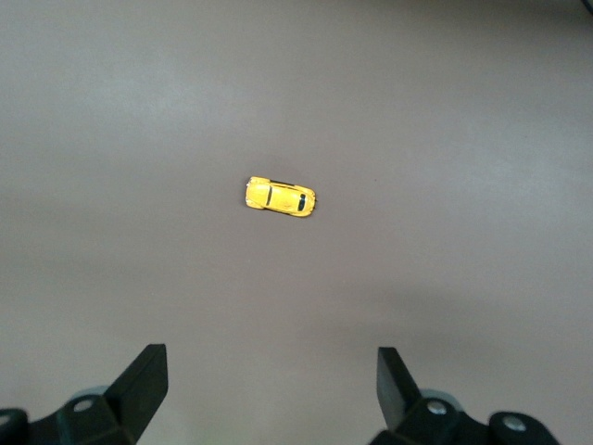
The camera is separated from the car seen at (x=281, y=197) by 0.535 m.
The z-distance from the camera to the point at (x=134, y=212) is 0.572 m.
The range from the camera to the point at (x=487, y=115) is 0.554 m.
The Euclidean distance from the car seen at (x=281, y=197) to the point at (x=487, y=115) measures 0.346 m.
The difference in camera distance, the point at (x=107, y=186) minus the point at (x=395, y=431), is 0.471 m.
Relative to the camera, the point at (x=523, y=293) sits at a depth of 0.587 m.
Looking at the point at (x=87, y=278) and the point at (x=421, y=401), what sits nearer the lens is the point at (x=421, y=401).
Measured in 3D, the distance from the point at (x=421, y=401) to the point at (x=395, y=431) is 0.016 m.
